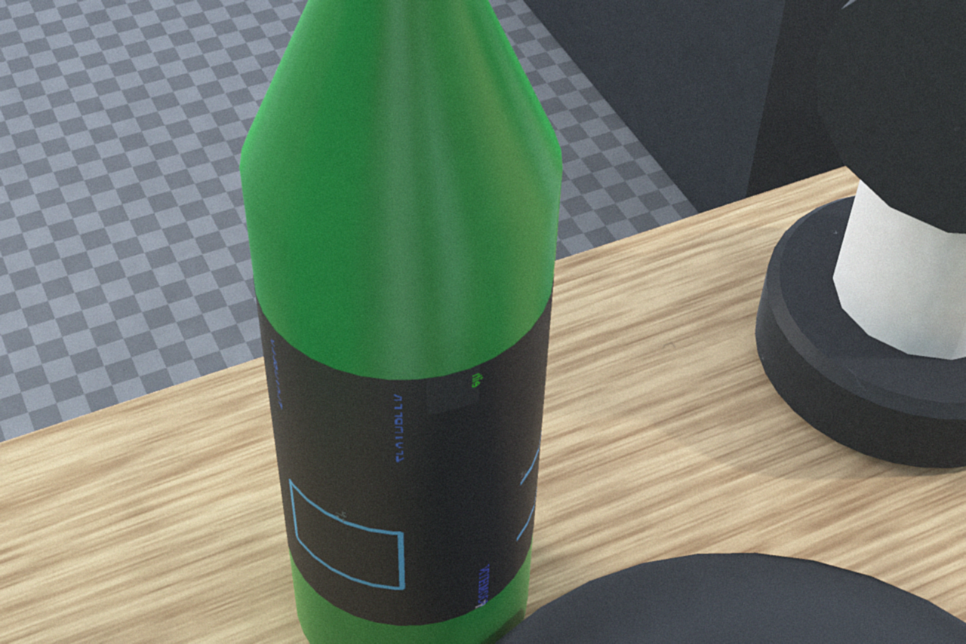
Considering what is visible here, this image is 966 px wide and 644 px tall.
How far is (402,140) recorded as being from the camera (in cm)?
31.6

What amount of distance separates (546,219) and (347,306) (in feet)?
0.163

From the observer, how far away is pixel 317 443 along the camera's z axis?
1.258 feet

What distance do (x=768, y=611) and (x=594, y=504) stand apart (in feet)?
0.245

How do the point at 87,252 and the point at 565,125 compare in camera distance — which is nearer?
the point at 87,252

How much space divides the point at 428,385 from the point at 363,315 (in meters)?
0.028

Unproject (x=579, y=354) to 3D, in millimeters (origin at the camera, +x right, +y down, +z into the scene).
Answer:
(36, 12, 562)

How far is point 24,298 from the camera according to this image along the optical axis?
144.6cm

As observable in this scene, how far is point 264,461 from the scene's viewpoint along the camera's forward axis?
0.525 m

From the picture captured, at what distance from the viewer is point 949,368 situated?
20.25 inches

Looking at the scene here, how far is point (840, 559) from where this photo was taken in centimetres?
50.2

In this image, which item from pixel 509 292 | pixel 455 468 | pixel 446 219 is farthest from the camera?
pixel 455 468

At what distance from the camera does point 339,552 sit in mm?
416

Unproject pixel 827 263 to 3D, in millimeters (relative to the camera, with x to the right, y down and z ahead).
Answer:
(126, -21, 548)

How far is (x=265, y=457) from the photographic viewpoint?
52.6 cm

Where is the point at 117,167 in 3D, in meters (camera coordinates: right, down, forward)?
(-0.384, -0.163, 1.577)

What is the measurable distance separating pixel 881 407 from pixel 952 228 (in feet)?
0.255

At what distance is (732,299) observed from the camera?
583 mm

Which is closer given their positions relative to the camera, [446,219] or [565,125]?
[446,219]

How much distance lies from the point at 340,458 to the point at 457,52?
11.8cm

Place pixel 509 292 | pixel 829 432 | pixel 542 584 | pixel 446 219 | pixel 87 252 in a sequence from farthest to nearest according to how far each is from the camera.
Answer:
pixel 87 252, pixel 829 432, pixel 542 584, pixel 509 292, pixel 446 219

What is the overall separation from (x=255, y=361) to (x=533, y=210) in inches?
9.49

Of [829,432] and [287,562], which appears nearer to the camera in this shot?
[287,562]
